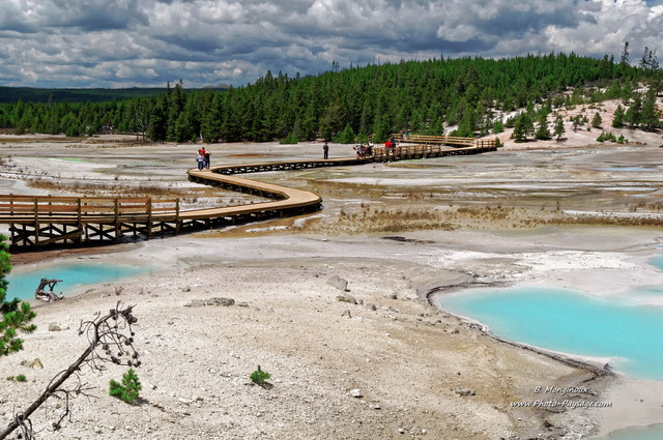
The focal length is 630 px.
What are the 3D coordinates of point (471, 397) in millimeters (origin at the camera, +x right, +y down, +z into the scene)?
(2469, 3116, 11125)

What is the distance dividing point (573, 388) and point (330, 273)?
9050 mm

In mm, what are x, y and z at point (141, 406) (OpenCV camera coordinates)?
(-2710, 2658, 9016)

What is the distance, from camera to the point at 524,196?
133 feet

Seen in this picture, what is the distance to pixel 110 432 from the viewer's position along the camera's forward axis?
8242mm

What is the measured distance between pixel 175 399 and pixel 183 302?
554 cm

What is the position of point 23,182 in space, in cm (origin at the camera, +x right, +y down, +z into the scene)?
(-2085, -252, 4278)

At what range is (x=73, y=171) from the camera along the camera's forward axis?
5416 cm

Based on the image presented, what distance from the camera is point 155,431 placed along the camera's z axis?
8.45 meters

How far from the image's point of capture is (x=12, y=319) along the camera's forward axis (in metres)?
5.85

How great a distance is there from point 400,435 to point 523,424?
2255 mm

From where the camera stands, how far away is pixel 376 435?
9406mm

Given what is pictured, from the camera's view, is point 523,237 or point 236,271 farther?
point 523,237

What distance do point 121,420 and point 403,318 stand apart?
26.1ft

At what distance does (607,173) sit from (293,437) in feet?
172

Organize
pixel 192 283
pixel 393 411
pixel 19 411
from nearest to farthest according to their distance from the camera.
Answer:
pixel 19 411 → pixel 393 411 → pixel 192 283

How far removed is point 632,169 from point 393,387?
55.7 m

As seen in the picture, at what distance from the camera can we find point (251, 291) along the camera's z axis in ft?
54.6

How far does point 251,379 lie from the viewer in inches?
406

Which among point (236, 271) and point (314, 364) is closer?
point (314, 364)

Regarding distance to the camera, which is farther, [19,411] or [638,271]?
[638,271]

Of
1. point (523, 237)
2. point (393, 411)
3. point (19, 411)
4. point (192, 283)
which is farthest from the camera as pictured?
point (523, 237)

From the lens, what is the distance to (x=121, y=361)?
1014 centimetres
